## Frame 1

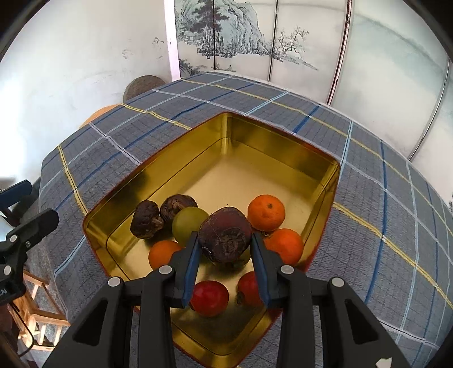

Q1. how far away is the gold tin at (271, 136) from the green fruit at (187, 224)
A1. 0.157 m

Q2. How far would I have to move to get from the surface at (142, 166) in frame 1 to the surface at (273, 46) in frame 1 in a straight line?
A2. 1.108 m

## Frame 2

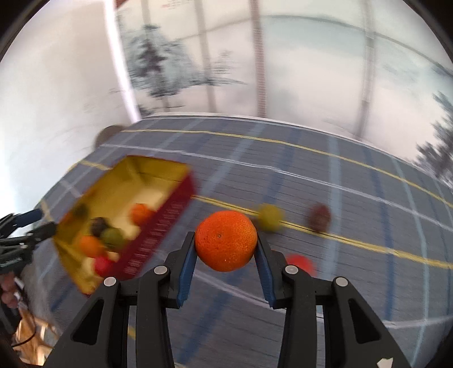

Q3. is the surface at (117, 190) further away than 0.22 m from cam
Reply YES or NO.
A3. YES

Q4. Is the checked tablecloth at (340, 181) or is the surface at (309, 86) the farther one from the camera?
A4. the surface at (309, 86)

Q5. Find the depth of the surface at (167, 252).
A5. 0.208 m

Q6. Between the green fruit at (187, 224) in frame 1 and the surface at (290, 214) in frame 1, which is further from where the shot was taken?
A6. the surface at (290, 214) in frame 1

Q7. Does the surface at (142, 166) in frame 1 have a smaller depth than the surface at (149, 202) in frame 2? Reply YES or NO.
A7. YES

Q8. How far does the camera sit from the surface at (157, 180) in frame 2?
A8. 0.319 m

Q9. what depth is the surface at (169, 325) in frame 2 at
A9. 0.139 m

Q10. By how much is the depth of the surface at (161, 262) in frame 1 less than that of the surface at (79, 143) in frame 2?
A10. 1.063 m

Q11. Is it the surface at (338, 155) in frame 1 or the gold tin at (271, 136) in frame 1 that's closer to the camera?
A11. the gold tin at (271, 136) in frame 1

